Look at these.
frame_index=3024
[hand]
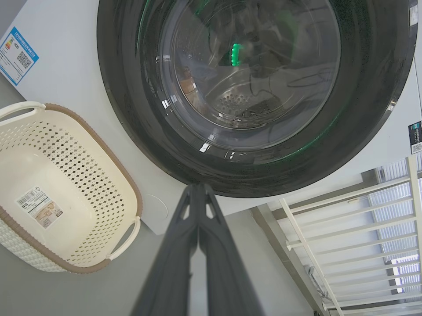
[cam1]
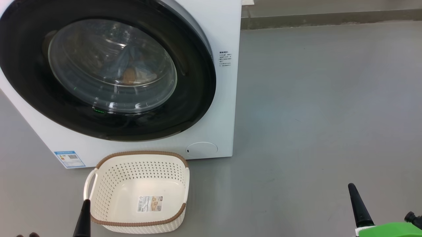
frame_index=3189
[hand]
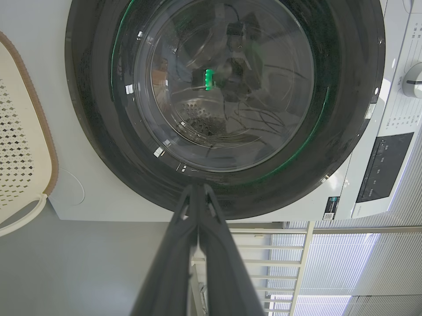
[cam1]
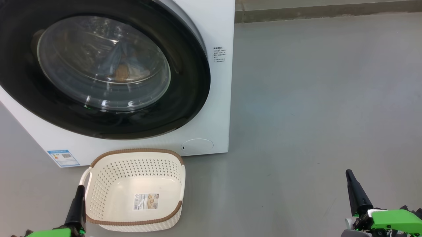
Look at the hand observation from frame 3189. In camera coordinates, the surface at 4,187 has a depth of three hundred forty-six millimetres.
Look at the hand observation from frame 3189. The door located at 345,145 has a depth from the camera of three hundred twenty-nine millimetres.
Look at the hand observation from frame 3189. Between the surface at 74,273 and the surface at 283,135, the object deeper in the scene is the surface at 74,273.
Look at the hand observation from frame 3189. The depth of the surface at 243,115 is three hundred sixty-five millimetres.
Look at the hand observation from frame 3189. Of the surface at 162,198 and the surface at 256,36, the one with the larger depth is the surface at 162,198.
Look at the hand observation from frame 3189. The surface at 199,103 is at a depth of three hundred sixty-four millimetres.
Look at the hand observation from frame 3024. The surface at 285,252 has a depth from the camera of one thousand six hundred six millimetres.
